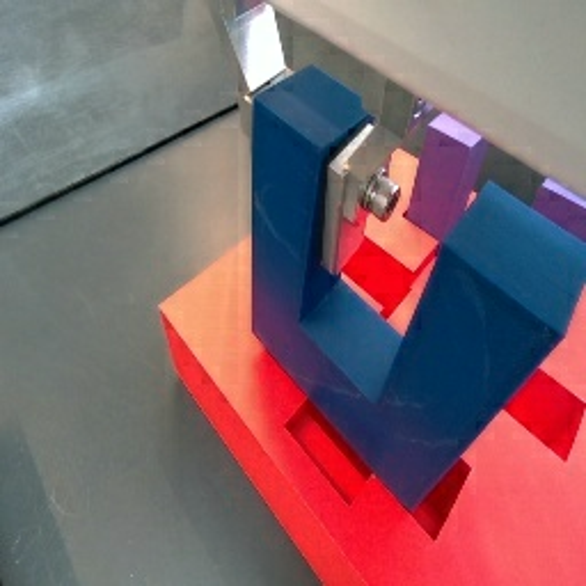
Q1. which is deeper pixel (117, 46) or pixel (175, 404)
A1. Pixel (117, 46)

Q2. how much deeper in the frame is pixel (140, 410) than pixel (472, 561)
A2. ~9.3 centimeters

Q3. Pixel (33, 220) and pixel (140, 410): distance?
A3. ~20.9 centimeters

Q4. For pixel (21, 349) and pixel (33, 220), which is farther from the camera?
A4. Pixel (33, 220)

